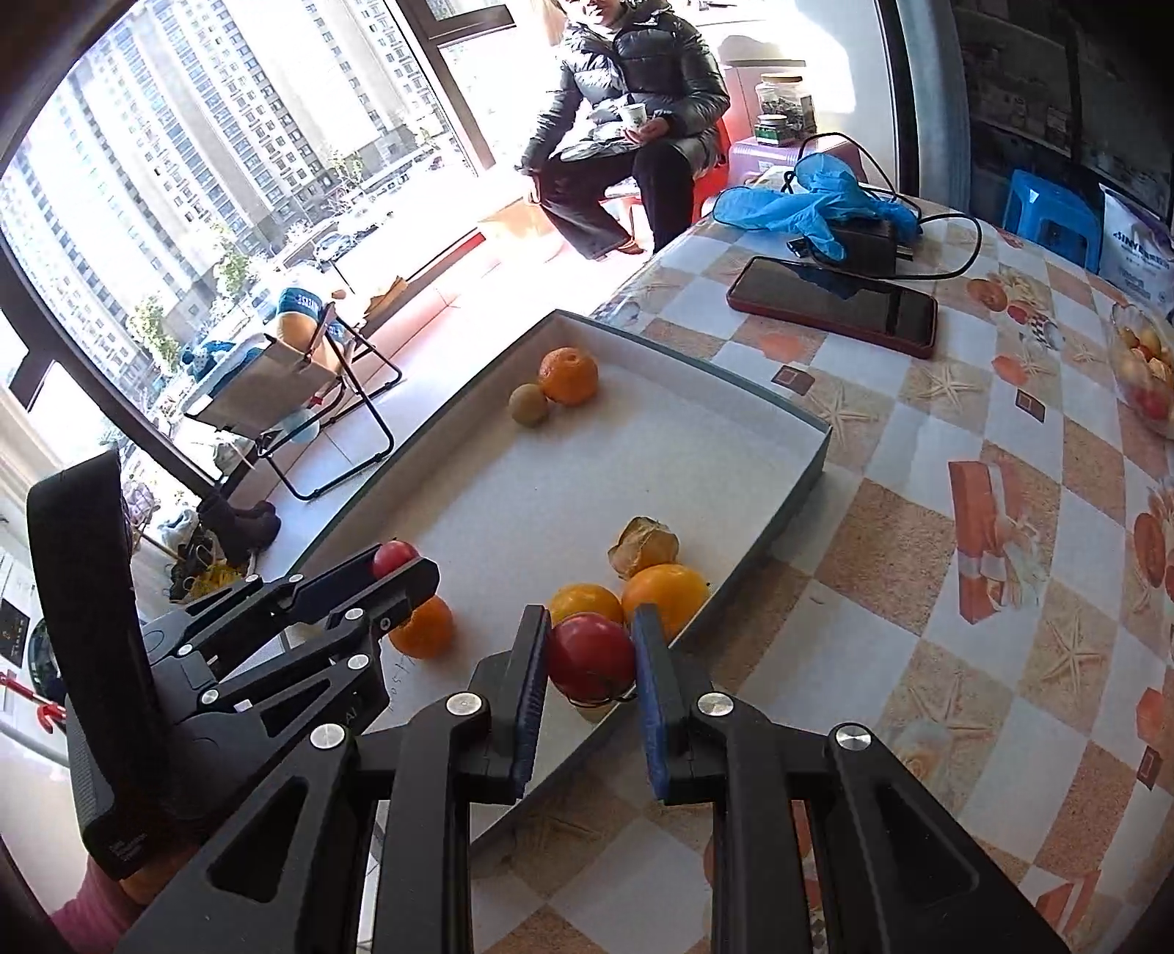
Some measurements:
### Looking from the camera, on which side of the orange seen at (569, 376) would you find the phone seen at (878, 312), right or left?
right

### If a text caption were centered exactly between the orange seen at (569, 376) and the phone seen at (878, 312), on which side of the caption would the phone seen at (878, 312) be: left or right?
right

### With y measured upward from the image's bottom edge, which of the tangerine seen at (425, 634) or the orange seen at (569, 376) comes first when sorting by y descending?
the orange

